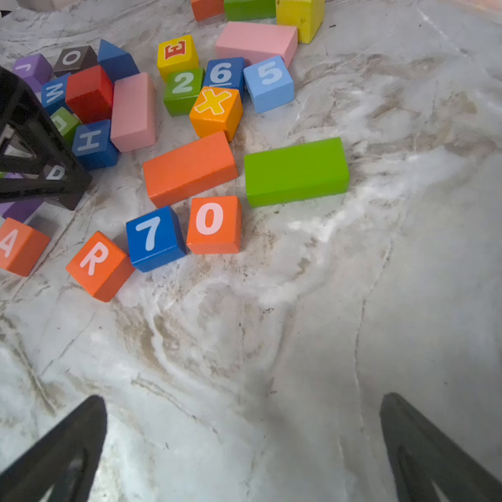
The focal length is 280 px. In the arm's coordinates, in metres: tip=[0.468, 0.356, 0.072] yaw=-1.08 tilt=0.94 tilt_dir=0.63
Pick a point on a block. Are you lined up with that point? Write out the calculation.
Block: at (15, 246)
Spot straight below the gripper: (264, 407)
Offset right in the picture ~ -0.160 m
Offset up in the picture ~ 0.087 m
Picture right, in the arm's axes = (cos(yaw), sin(yaw)) = (cos(-1.08), sin(-1.08)) = (0.471, -0.882)
Picture up, in the arm's axes = (-sin(yaw), cos(yaw)) = (0.882, 0.471)
Move = offset right * picture right + offset up * picture up = -0.160 * (0.471, -0.882) + 0.087 * (0.882, 0.471) = (0.001, 0.182) m
Goal = tip + move = (0.468, 0.356) + (0.001, 0.182) = (0.469, 0.538) m
Length of the move = sqrt(0.001**2 + 0.182**2) = 0.182 m
Lined up (within 0.02 m)? 0.182 >= 0.02, so no
